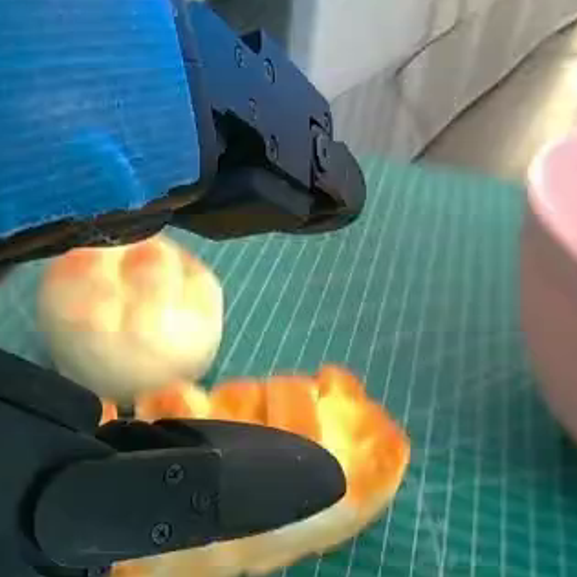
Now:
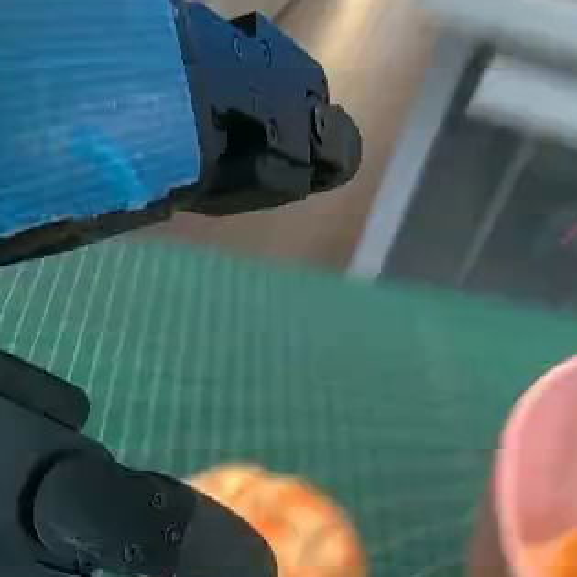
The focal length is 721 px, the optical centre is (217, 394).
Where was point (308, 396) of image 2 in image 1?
[438, 243]
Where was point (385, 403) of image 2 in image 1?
[506, 255]
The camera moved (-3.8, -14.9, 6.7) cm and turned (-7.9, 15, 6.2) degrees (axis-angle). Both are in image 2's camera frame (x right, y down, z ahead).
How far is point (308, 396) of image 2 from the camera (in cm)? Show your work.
Match in image 1: (438, 243)
Lens distortion: small
Corrected for the turn = (438, 243) rotated by (7.9, -15, -6.2) degrees = (225, 131)
Disparity in y = 131 - 396 = -265 px
Pixels from centre = 131 - 394 = -263 px
Depth = (focal length * move down - pixels from centre * move ahead) / disparity = (721 * (-14.9) - (-263) * 6.7) / (-265) = (-10742.9 - (-1762.1)) / (-265) = -8980.8 / (-265) = 33.9 cm
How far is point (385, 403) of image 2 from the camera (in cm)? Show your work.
Match in image 1: (506, 255)
Lens distortion: small
Corrected for the turn = (506, 255) rotated by (7.9, -15, -6.2) degrees = (289, 141)
Disparity in y = 141 - 403 = -262 px
Pixels from centre = 141 - 394 = -253 px
Depth = (focal length * move down - pixels from centre * move ahead) / disparity = (721 * (-14.9) - (-253) * 6.7) / (-262) = (-10742.9 - (-1695.1)) / (-262) = -9047.8 / (-262) = 34.5 cm
